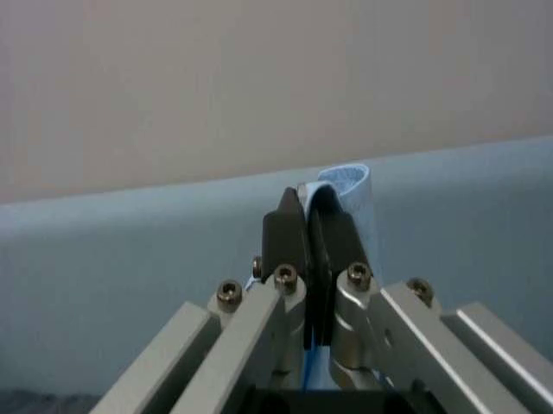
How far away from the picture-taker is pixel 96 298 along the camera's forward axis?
2.228 ft

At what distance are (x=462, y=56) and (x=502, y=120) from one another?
137 millimetres

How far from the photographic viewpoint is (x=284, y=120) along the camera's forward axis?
24.64 inches

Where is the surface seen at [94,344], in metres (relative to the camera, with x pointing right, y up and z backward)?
(-0.468, -0.266, -0.722)

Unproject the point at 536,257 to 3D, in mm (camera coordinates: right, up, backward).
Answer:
(489, -69, -518)

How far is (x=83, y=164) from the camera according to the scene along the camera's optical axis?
711 millimetres

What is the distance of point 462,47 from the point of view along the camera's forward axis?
544 millimetres

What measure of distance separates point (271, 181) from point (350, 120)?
0.202 metres

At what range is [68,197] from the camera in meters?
0.688

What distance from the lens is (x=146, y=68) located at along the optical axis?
2.042 feet

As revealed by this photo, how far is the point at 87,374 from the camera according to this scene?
75.8 cm

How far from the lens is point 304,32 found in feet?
1.865

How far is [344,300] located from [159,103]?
655 millimetres

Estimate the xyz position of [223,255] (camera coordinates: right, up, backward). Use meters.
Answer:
(-0.110, -0.077, -0.604)

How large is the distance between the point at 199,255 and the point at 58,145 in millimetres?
440

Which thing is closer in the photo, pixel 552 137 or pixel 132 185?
pixel 552 137

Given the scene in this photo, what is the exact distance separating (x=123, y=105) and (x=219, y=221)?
0.319m

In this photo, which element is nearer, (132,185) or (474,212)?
(474,212)

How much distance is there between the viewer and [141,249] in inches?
24.63

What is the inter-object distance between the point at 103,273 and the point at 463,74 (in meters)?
0.853
